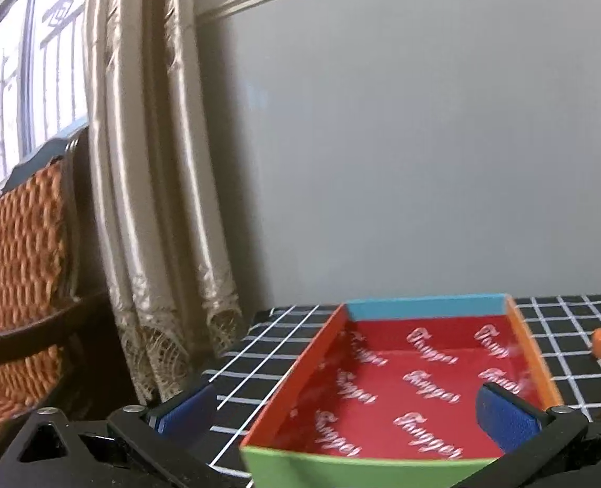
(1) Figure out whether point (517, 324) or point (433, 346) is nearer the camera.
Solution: point (517, 324)
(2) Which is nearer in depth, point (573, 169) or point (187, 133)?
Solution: point (573, 169)
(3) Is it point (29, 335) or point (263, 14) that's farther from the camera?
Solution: point (263, 14)
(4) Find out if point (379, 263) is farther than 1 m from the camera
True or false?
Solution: false
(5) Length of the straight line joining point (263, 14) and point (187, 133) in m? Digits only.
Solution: 0.249
